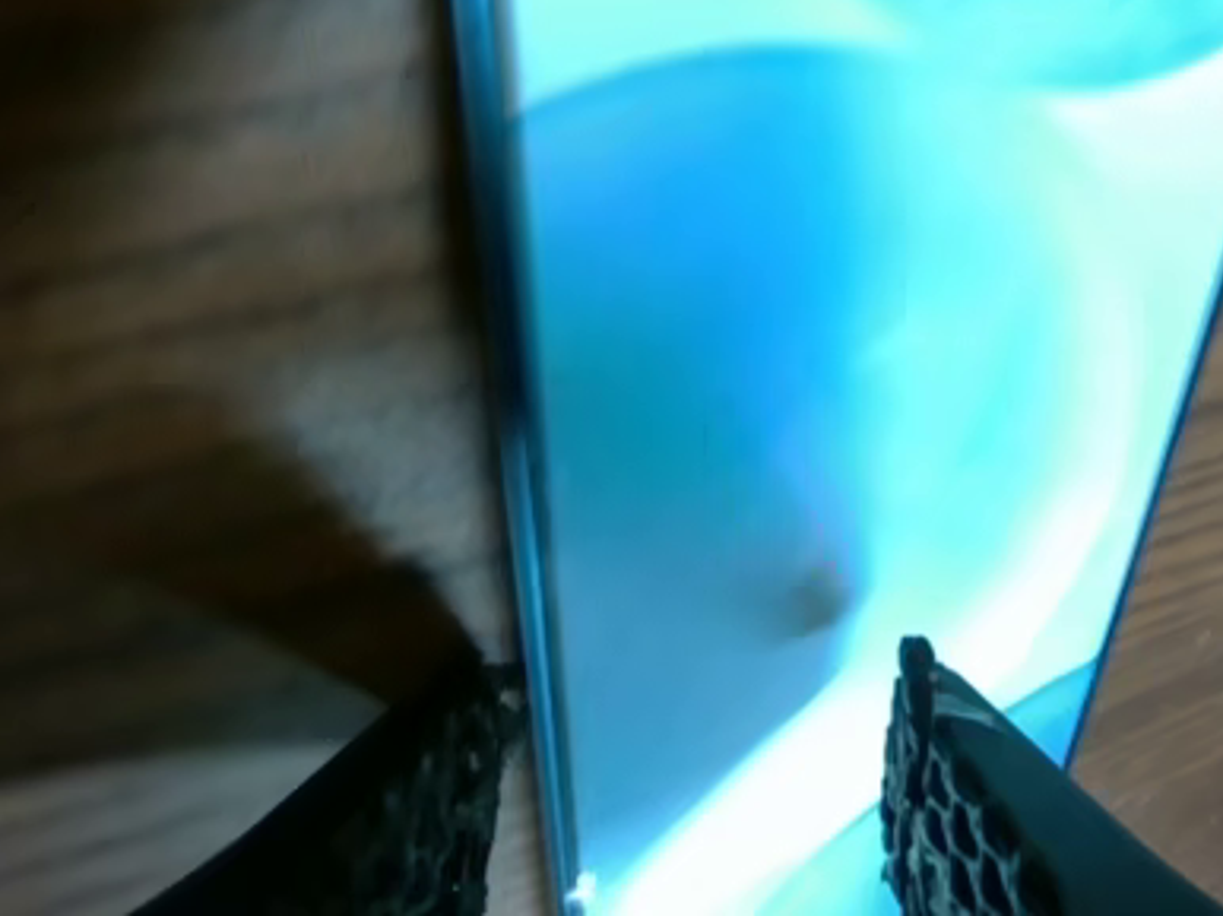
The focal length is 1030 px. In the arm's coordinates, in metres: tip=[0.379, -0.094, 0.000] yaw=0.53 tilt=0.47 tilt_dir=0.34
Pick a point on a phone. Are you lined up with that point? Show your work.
Phone: at (882, 23)
Spot straight below the gripper: (683, 691)
Gap right in the picture: about 0.015 m
Gap up in the picture: about 0.061 m
Picture right, in the arm's axes = (cos(yaw), sin(yaw)) = (cos(0.53), sin(0.53)) = (0.863, 0.506)
Picture up, in the arm's axes = (-sin(yaw), cos(yaw)) = (-0.506, 0.863)
Move = gap right * picture right + gap up * picture up = 0.015 * (0.863, 0.506) + 0.061 * (-0.506, 0.863) = (-0.018, 0.060) m
New position = tip + move = (0.379, -0.094) + (-0.018, 0.060) = (0.361, -0.034) m
Length of the move = sqrt((-0.018)^2 + 0.060^2) = 0.063 m
Lined up (within 0.02 m)? 0.063 >= 0.02, so no
